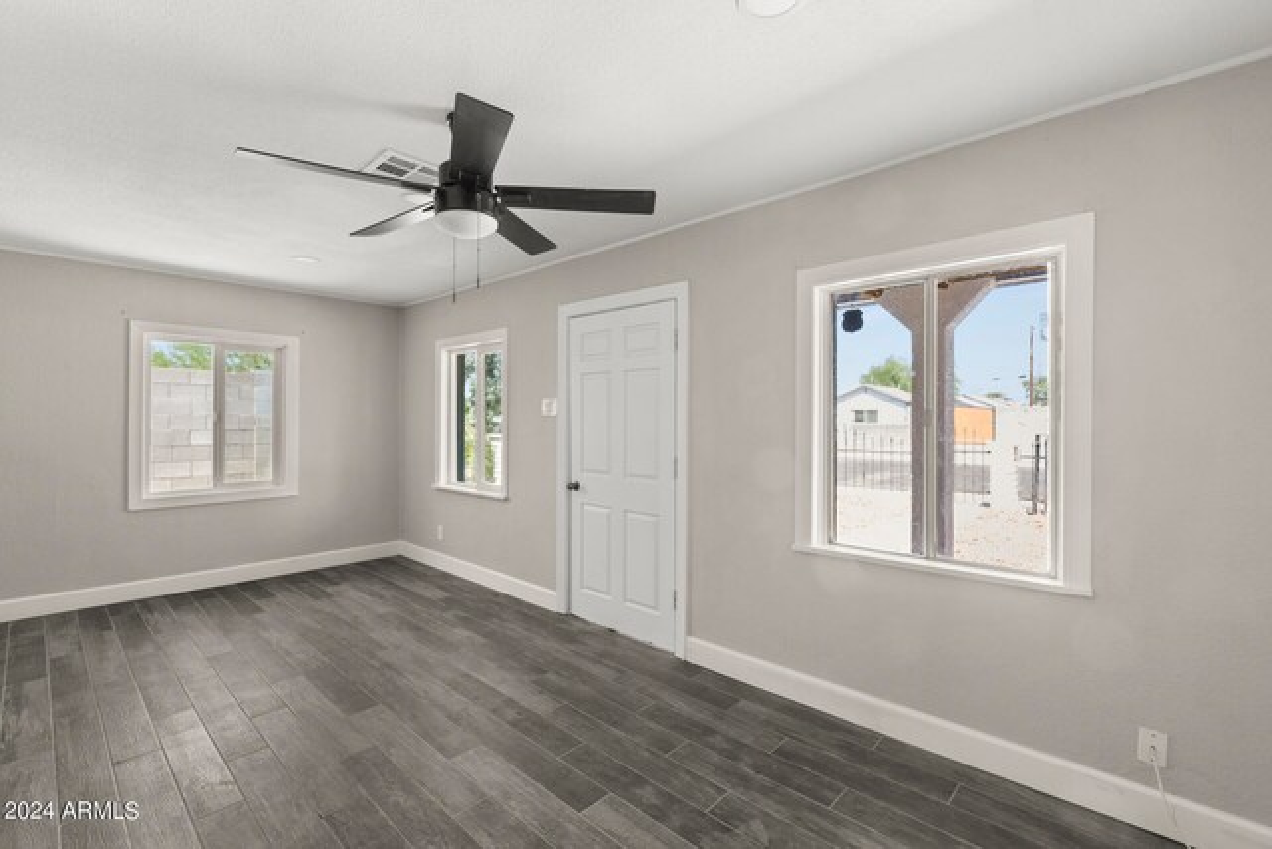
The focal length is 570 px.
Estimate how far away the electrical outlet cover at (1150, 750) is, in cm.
196.5
